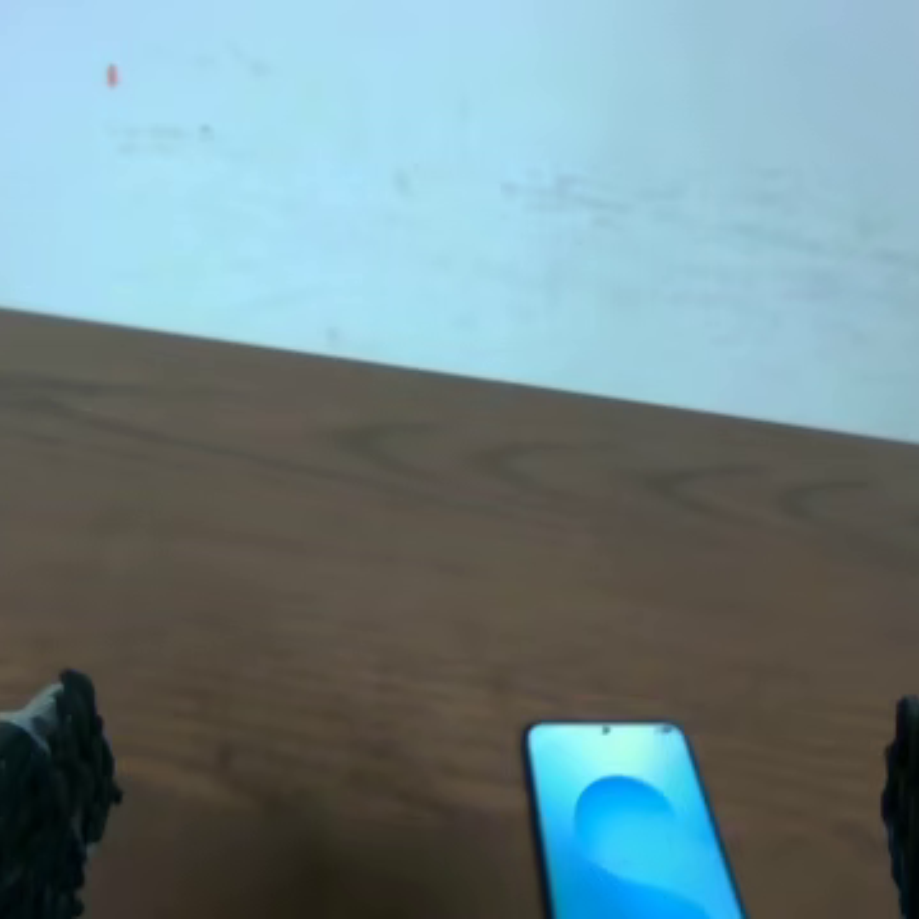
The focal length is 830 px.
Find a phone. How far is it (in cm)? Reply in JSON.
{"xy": [634, 859], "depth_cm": 31.9}
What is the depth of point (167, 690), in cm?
35.0
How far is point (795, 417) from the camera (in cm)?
64.3
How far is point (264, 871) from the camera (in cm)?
29.8
